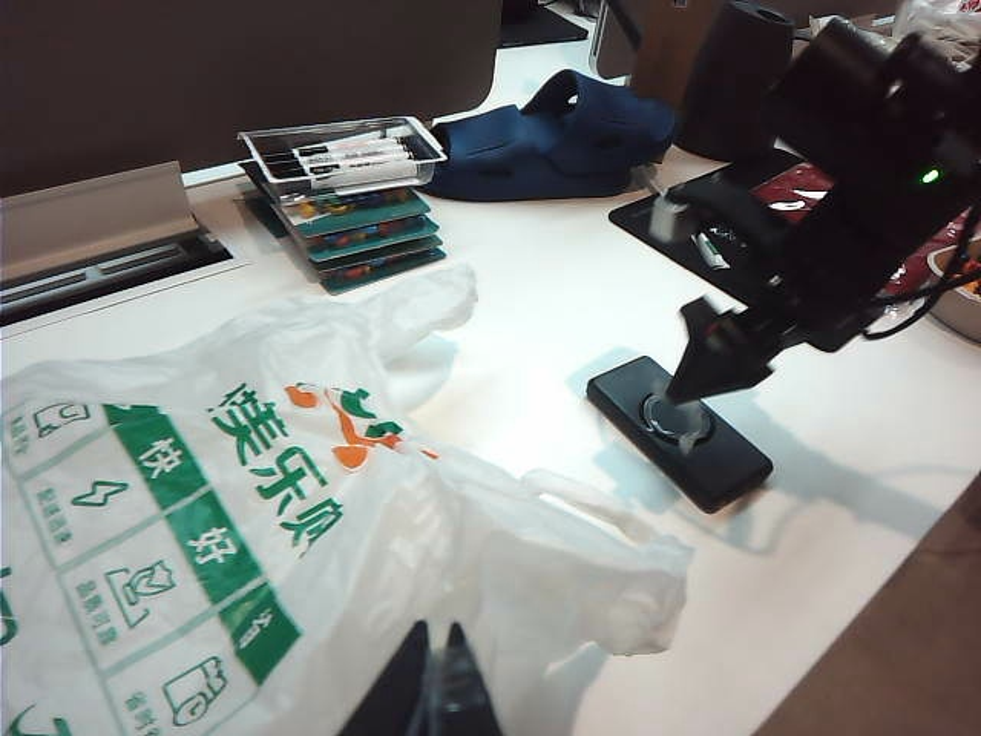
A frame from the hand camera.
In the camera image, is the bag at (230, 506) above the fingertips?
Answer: Yes.
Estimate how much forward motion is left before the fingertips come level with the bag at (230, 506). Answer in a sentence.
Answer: The fingertips would draw level with the bag at (230, 506) after a forward move of 16.5 cm.
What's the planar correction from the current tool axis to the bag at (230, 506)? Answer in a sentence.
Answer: To line the gripper up with the bag at (230, 506) in its own frame, it should move 10.8 cm to the left and 11.5 cm down.
